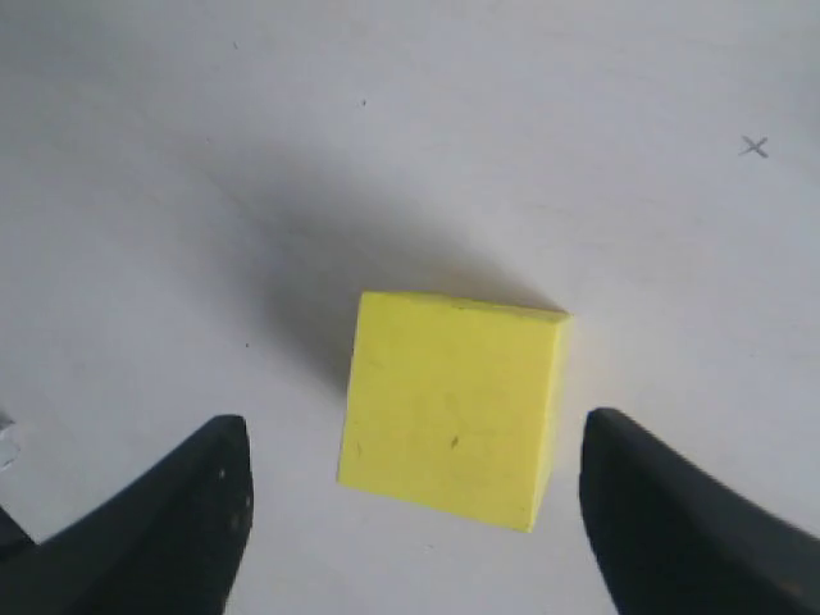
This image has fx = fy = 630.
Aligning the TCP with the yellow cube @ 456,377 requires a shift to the right.
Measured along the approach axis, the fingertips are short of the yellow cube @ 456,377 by 61 millimeters.
